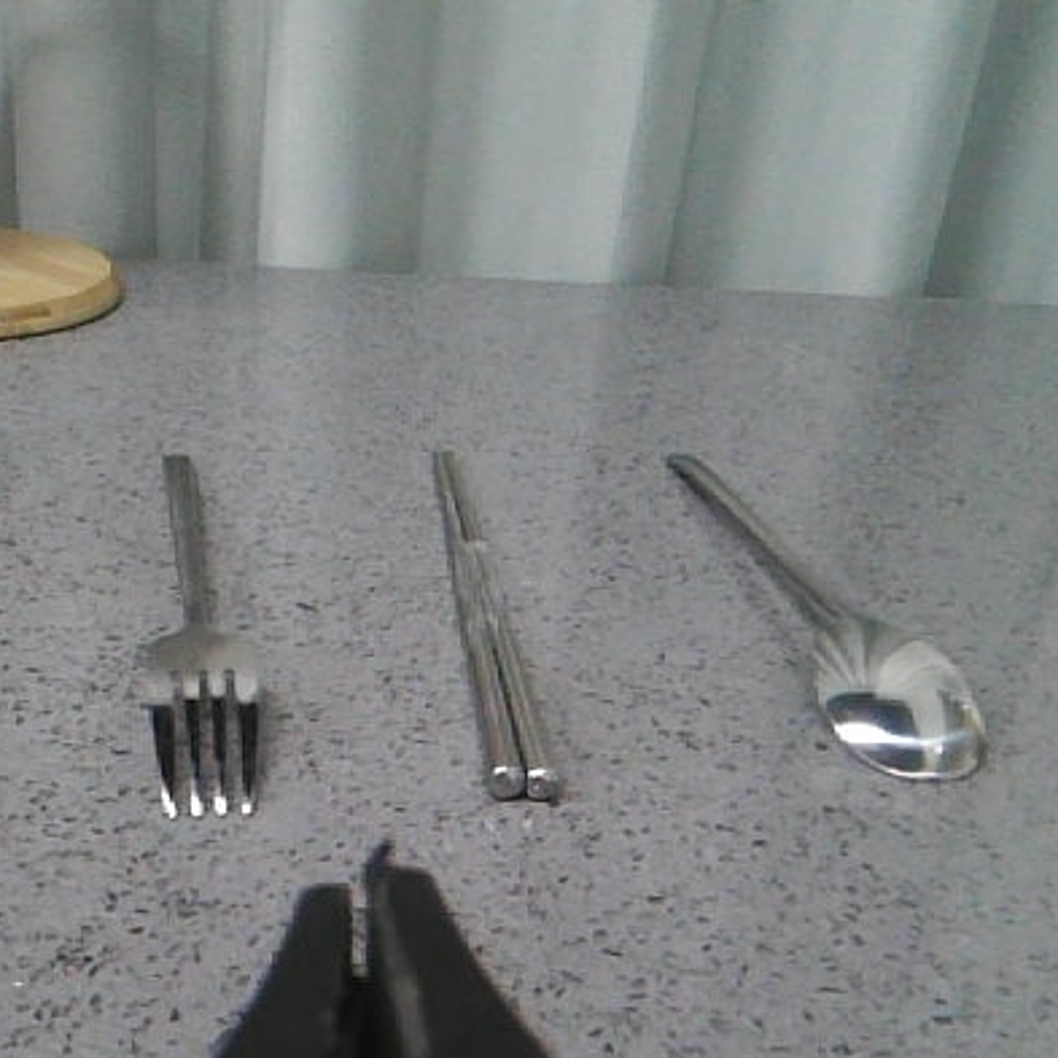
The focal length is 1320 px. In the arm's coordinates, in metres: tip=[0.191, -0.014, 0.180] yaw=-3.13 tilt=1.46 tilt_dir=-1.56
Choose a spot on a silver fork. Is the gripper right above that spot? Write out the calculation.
Silver fork: pixel (200, 666)
Where the gripper would land: below the image
Offset right in the image: about -0.033 m
Offset up in the image: about 0.164 m
Image right, in the arm's axes = (cos(yaw), sin(yaw)) = (cos(-3.13), sin(-3.13)) = (-1.000, -0.012)
Image up, in the arm's axes = (-sin(yaw), cos(yaw)) = (0.012, -1.000)
Move = offset right * image right + offset up * image up = -0.033 * (-1.000, -0.012) + 0.164 * (0.012, -1.000) = (0.035, -0.164) m
Target = tip + move = (0.191, -0.014) + (0.035, -0.164) = (0.226, -0.178) m
Length of the move = sqrt(0.035^2 + (-0.164)^2) = 0.168 m
Lined up (within 0.02 m)? 0.168 >= 0.02, so no
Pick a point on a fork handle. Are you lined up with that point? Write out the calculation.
Fork handle: pixel (181, 477)
Where the gripper would land: below the image
Offset right in the image: about -0.051 m
Offset up in the image: about 0.281 m
Image right, in the arm's axes = (cos(yaw), sin(yaw)) = (cos(-3.13), sin(-3.13)) = (-1.000, -0.012)
Image up, in the arm's axes = (-sin(yaw), cos(yaw)) = (0.012, -1.000)
Move = offset right * image right + offset up * image up = -0.051 * (-1.000, -0.012) + 0.281 * (0.012, -1.000) = (0.054, -0.280) m
Target = tip + move = (0.191, -0.014) + (0.054, -0.280) = (0.245, -0.294) m
Length of the move = sqrt(0.054^2 + (-0.280)^2) = 0.285 m
Lined up (within 0.02 m)? 0.285 >= 0.02, so no
